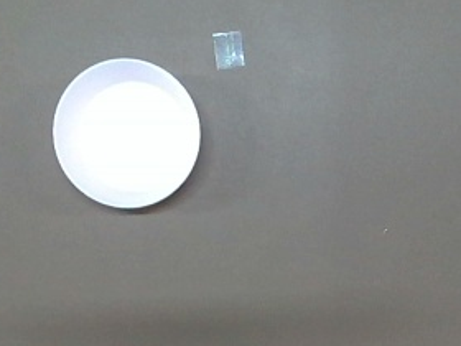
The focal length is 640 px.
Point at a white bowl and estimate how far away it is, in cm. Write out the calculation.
Pixel: (125, 132)
Edges: (103, 203), (150, 62)
Size in the image = sqrt((150 - 103)^2 + (203 - 62)^2) = 149 px
Real size ≈ 12.4 cm
Distance = focal length * real size / size in the image = 640 * 12.4 / 149 = 53.3 cm
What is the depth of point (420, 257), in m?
0.569
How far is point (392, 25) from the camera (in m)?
0.541
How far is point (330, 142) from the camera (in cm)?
55.6
